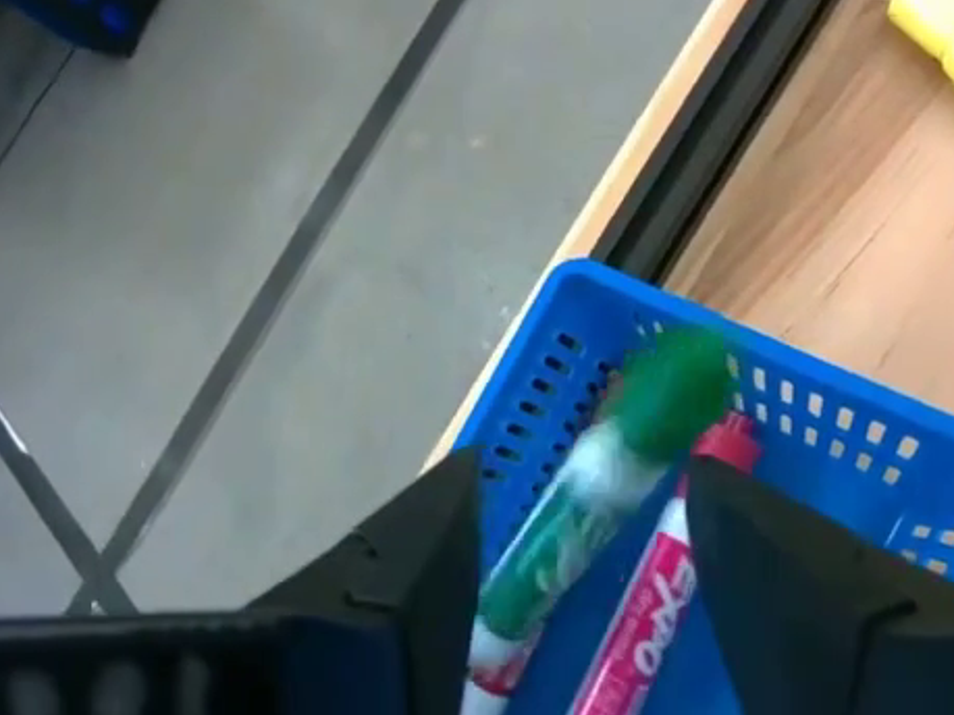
<question>If you push the pink marker located at x=641, y=628 toward the centre of the photo, on which side of it are you, right or left?</question>
<answer>Right</answer>
<question>Which border of the image, right or left, is nearer to the pink marker located at x=641, y=628?</question>
<answer>Right</answer>
